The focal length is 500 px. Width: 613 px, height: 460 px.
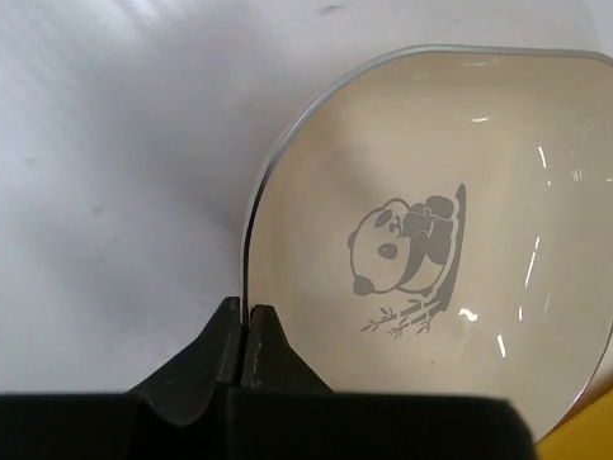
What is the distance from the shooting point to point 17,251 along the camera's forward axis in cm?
15.3

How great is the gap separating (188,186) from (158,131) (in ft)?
0.065

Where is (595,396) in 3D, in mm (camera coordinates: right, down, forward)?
(133, 77, 234)

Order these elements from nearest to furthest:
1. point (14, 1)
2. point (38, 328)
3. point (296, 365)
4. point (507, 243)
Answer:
point (296, 365)
point (14, 1)
point (38, 328)
point (507, 243)

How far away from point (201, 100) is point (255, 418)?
0.135 m

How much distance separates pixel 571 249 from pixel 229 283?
13.5 cm

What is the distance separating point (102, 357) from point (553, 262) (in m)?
0.177

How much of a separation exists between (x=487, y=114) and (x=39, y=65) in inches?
5.66

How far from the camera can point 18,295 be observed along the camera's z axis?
0.157 m

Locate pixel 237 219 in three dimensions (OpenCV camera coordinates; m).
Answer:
(-0.023, -0.003, 0.168)

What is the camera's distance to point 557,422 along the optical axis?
0.715 feet

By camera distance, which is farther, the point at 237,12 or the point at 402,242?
the point at 402,242

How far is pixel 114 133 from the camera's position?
0.149 meters

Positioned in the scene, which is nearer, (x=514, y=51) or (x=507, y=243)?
(x=514, y=51)

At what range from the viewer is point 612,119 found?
189 millimetres

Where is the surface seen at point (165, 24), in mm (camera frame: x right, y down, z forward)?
(-41, -60, 144)

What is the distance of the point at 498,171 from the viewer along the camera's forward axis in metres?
0.187

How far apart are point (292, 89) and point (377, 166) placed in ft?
0.125

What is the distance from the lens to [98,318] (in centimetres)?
16.6

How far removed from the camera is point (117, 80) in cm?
14.5

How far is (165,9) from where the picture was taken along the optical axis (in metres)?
0.143

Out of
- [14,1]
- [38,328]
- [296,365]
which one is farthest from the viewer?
[38,328]
